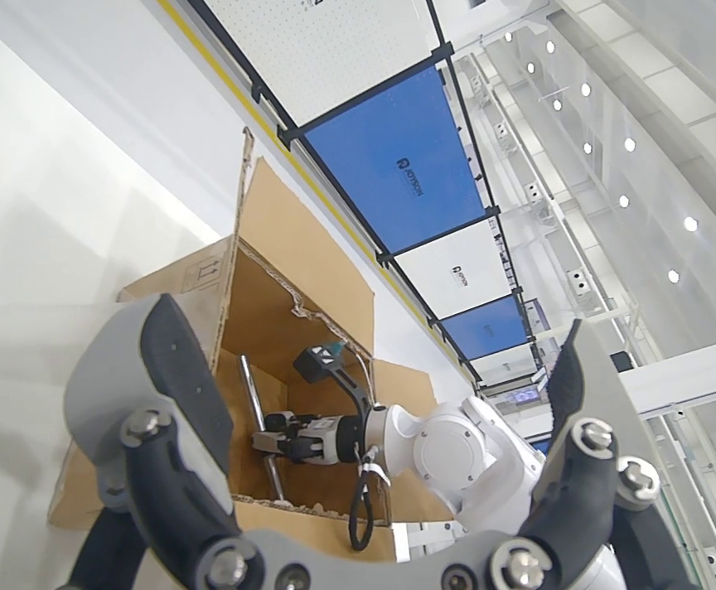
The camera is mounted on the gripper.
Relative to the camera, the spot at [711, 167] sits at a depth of 4.76 m.
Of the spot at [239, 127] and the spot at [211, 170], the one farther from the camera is the spot at [239, 127].
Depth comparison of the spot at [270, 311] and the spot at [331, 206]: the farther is the spot at [331, 206].
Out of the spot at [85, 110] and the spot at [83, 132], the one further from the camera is the spot at [85, 110].
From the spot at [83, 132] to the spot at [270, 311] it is 0.31 m.
